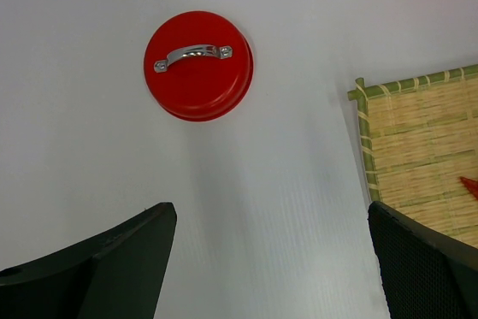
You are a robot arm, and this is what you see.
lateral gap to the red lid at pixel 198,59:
Left 6.8 centimeters
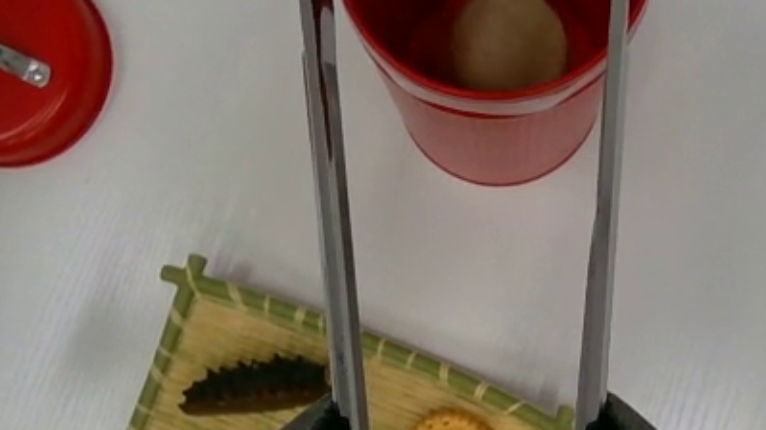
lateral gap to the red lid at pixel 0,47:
Left 23.4 centimeters
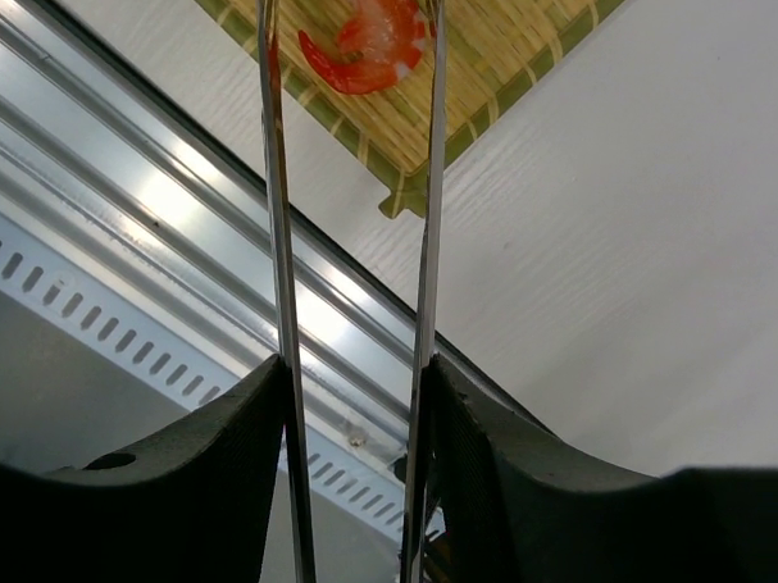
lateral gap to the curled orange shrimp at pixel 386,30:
Right 1.1 centimeters
